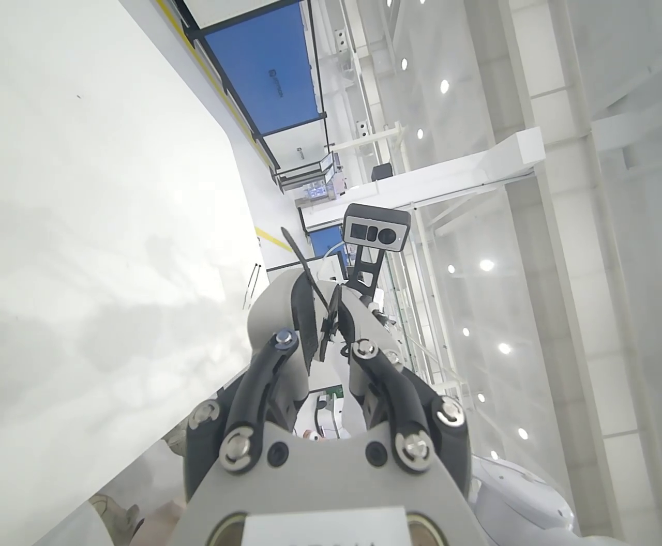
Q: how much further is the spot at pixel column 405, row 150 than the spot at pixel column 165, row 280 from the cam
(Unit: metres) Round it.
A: approx. 5.0 metres
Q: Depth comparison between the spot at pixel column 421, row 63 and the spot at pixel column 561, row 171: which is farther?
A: the spot at pixel column 421, row 63
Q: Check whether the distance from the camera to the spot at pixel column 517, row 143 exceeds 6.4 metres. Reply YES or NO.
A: NO
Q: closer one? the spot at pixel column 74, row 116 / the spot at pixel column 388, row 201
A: the spot at pixel column 74, row 116
